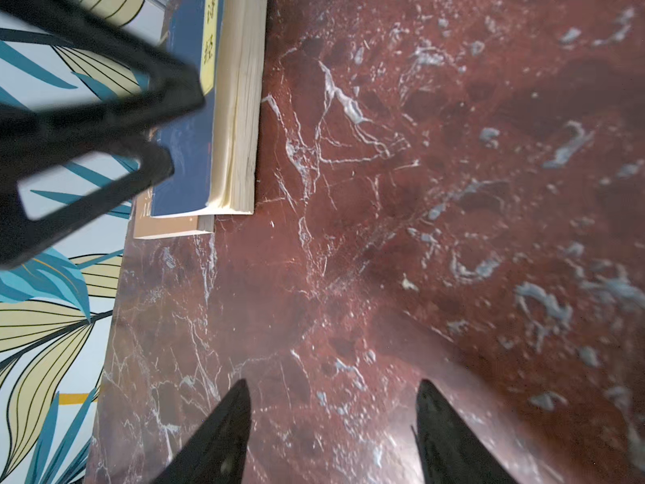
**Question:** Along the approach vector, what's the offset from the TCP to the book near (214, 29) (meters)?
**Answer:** 0.170 m.

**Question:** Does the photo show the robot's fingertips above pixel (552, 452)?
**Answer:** Yes.

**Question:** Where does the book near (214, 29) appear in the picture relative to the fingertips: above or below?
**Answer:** Above.

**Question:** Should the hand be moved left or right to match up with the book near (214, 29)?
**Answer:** Left.

